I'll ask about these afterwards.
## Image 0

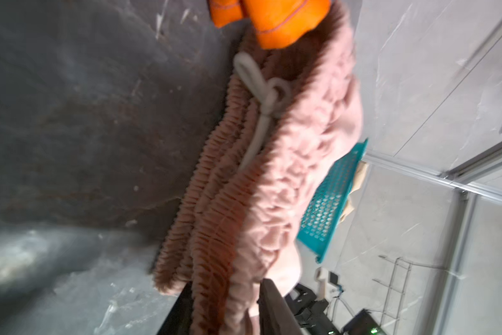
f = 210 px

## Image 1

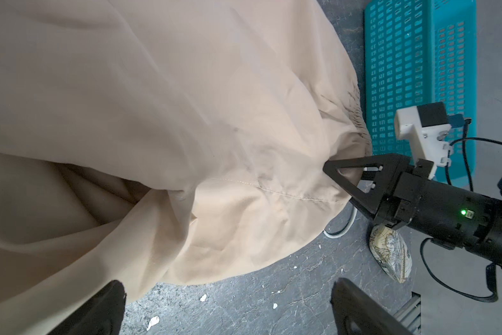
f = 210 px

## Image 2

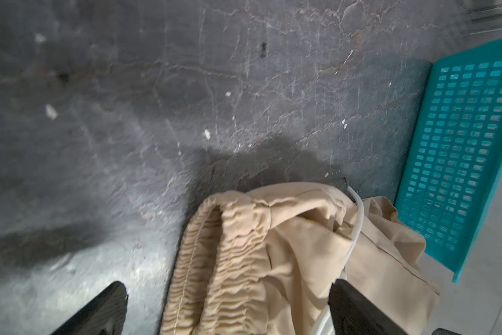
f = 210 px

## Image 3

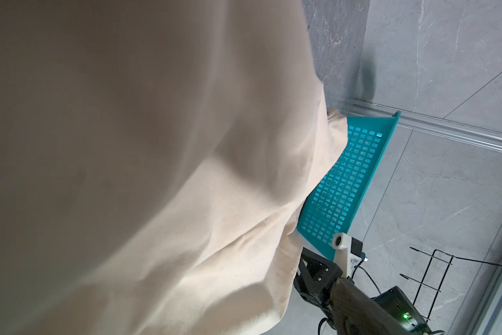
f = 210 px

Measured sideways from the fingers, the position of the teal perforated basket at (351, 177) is 263 mm right.
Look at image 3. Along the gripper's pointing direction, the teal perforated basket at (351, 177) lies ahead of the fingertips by 335 mm.
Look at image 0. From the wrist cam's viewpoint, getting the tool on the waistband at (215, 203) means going up.
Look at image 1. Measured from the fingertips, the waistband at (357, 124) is 330 mm away.
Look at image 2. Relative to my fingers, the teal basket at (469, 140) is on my right.
